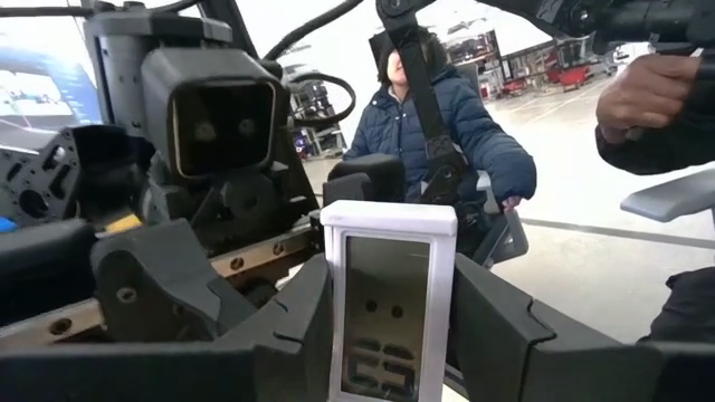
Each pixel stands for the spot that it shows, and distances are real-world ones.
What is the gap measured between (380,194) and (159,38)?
0.14 meters

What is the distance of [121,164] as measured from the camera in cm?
21.5

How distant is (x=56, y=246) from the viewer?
0.12 m

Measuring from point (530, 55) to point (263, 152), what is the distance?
5222mm

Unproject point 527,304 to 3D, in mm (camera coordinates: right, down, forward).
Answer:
(34, 20, 72)

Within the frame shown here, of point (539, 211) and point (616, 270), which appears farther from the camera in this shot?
point (539, 211)

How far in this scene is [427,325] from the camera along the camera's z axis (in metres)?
0.09

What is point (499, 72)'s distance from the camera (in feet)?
15.18

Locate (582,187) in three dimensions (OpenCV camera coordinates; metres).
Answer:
(1.541, -0.122, 2.498)

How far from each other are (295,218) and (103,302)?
3.57 inches

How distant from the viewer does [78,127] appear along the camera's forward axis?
0.20 meters

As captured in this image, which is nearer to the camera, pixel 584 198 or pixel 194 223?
pixel 194 223

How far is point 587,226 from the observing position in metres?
2.04

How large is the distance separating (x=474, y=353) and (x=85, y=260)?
0.429 feet

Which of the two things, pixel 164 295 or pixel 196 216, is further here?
pixel 196 216

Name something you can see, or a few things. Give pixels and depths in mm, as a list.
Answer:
- white flat rectangle [389, 300]: 90 mm

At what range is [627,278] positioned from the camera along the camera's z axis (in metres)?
1.55

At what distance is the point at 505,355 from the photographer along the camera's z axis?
0.07m
